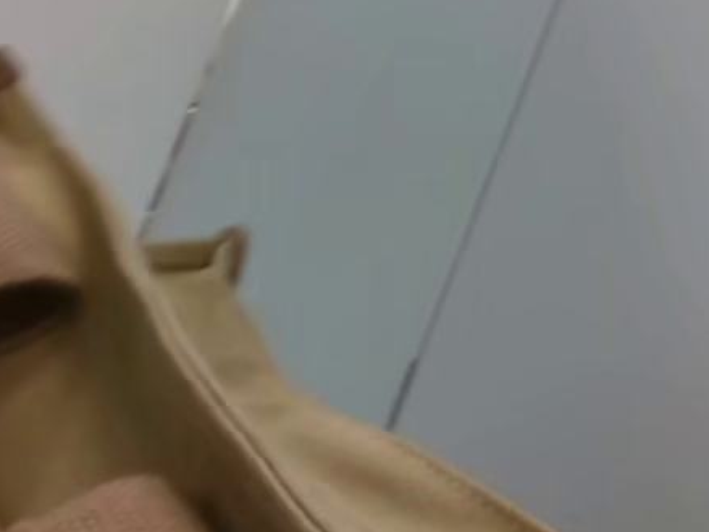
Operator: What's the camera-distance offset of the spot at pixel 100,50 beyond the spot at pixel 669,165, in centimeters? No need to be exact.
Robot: Around 30 cm, I think.
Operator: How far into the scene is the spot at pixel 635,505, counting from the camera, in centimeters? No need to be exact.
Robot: I'd estimate 56 cm.
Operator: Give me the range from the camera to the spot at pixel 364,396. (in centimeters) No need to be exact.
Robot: About 73 cm.
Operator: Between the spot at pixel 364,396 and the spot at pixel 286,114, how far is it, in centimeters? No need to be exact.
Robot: 28 cm
